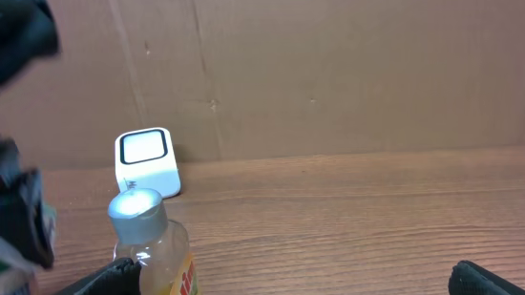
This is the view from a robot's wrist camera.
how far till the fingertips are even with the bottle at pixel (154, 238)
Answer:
roughly 8.1 centimeters
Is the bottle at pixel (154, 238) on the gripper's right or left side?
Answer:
left
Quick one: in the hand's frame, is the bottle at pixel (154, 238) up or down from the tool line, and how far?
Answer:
5.0 centimeters down
